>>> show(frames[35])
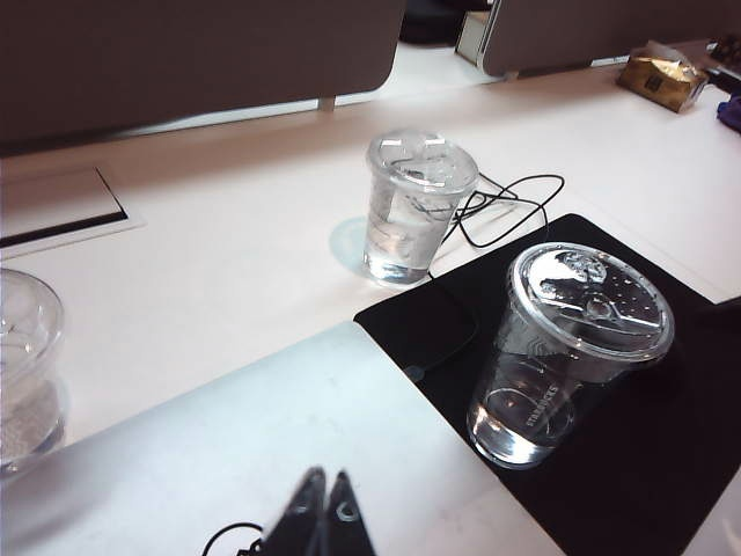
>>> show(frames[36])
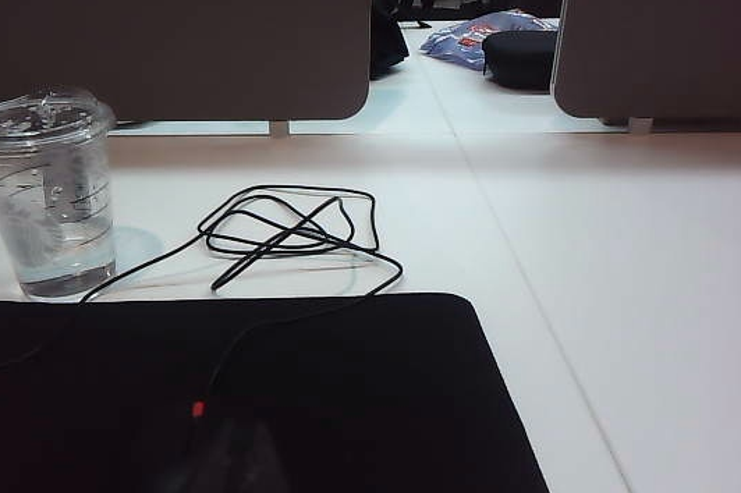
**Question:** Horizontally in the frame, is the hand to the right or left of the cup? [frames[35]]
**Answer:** left

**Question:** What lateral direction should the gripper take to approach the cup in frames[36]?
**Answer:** left

